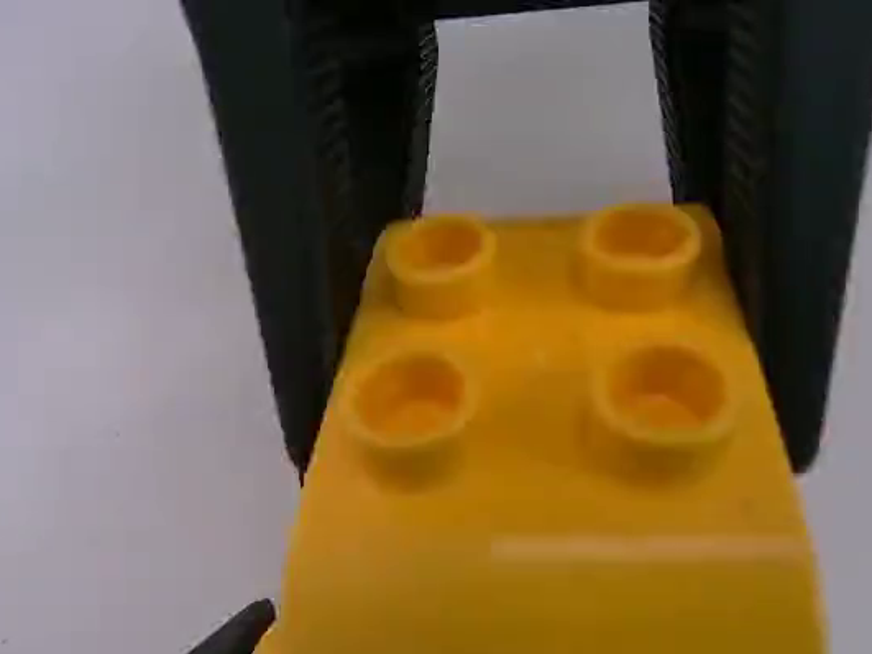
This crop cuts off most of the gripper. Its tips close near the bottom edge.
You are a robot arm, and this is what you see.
sideways move to the yellow block: 0.4 centimetres right
the yellow block up/down from approach axis (gripper frame): 4.6 centimetres up
